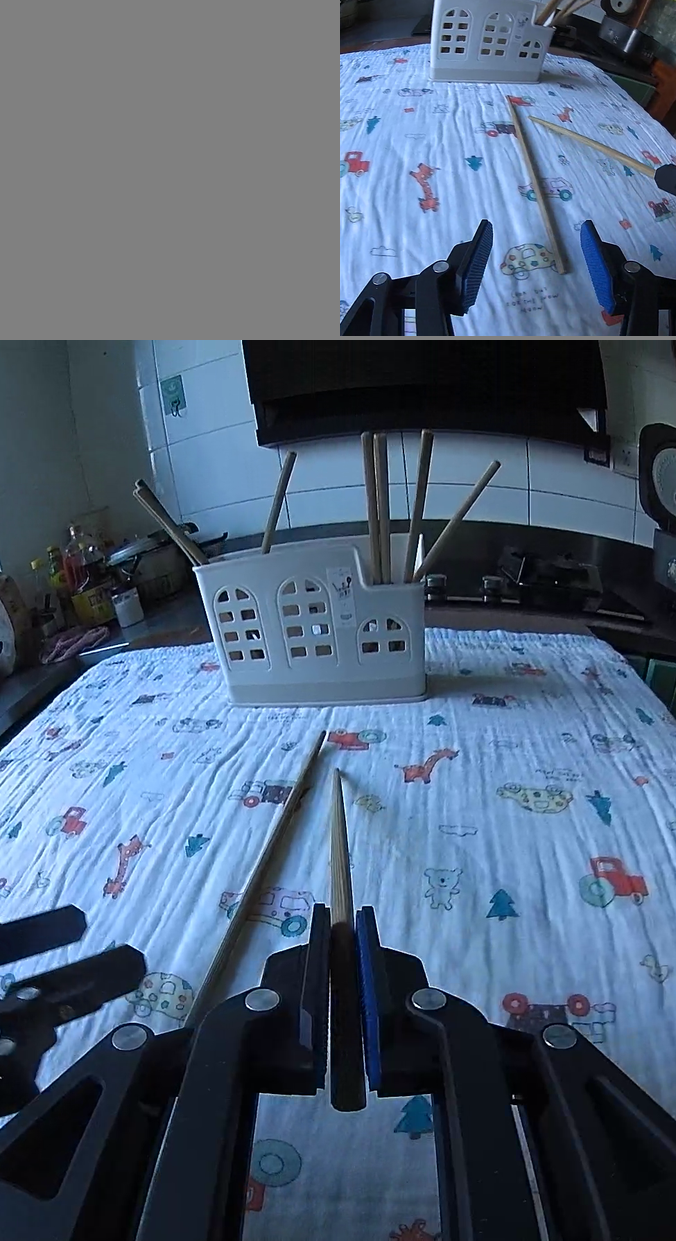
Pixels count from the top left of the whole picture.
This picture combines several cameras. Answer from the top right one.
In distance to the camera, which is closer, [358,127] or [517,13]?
[358,127]

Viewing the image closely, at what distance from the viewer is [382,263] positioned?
125mm

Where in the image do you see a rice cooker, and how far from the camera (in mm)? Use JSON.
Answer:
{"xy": [621, 14], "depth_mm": 869}

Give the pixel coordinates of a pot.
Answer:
[348,11]

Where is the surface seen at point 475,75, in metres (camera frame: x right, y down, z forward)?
(-0.055, -0.145, 0.318)

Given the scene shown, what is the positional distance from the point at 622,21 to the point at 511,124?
3.953 ft

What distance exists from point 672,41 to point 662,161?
3.481 ft

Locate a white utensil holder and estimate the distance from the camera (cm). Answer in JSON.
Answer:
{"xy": [493, 49], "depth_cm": 29.1}

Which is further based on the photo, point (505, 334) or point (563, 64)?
point (563, 64)

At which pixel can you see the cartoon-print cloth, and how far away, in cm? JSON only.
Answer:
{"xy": [359, 126], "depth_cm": 21.2}

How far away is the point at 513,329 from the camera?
111 millimetres

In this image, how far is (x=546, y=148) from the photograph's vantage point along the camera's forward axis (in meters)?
0.237

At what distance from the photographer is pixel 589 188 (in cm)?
20.7

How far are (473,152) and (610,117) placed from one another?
0.800 feet

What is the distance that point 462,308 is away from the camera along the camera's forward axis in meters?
0.064

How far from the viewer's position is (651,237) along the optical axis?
0.572ft

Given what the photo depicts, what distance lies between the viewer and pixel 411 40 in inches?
17.98

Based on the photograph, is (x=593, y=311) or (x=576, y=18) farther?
(x=576, y=18)

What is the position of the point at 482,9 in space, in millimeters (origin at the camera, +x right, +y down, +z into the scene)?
(-43, -217, 238)

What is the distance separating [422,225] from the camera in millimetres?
154

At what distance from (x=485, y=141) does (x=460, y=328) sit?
175mm
